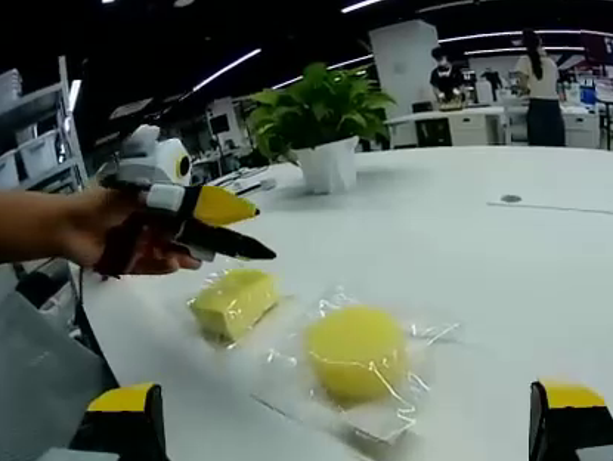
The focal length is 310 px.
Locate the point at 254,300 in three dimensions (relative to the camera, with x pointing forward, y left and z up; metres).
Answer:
(0.347, 0.060, -0.079)

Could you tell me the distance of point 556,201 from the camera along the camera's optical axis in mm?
413

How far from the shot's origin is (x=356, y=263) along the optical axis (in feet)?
1.372

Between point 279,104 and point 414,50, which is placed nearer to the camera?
point 279,104

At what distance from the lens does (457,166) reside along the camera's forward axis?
2.483 ft

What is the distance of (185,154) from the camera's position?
12.61 inches

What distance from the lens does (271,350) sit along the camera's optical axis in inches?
11.74

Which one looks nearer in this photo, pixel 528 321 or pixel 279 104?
pixel 528 321

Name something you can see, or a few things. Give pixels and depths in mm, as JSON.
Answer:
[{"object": "potted green plant", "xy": [321, 124], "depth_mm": 710}, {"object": "squarish block", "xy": [235, 299], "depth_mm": 332}, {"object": "round block", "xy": [353, 349], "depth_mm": 212}, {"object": "white table", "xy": [609, 287], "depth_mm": 204}]

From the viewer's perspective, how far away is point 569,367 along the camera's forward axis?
0.158 m

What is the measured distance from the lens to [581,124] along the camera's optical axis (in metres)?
1.907

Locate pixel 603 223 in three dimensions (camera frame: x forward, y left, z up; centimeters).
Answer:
(30.5, -43.7, 2.0)

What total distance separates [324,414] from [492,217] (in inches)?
15.54

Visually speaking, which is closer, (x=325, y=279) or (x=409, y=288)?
(x=409, y=288)

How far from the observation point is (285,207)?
785mm

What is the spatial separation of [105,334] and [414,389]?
473 mm

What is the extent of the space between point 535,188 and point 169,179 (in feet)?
2.043

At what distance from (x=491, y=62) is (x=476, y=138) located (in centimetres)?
362.2
